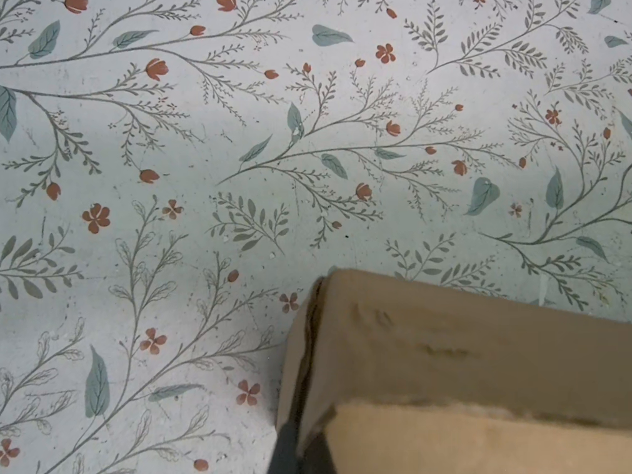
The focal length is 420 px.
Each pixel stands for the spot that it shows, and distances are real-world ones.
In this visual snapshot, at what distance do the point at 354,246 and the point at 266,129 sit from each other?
0.319 ft

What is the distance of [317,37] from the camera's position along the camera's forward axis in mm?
314

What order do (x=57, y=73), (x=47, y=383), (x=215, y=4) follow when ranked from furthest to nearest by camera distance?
1. (x=215, y=4)
2. (x=57, y=73)
3. (x=47, y=383)

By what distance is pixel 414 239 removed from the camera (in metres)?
0.294

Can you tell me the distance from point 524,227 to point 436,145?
0.276 feet

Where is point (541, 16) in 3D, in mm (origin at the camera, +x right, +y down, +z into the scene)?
(194, -179, 362)

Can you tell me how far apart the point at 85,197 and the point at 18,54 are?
0.352ft

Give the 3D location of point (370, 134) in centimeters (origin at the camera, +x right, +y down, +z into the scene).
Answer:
(3.9, -7.0, 30.5)

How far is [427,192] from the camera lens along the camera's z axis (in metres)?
0.303

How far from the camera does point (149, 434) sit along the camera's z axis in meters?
0.238

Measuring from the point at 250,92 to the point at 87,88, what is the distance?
0.360ft

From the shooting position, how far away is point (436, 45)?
33.4cm

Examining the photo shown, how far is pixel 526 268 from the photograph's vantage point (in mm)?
306

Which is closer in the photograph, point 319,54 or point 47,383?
point 47,383

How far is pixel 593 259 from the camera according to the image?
0.317m

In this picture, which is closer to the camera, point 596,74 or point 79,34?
point 79,34

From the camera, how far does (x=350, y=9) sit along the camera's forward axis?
0.326 meters

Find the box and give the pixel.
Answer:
(606,383)
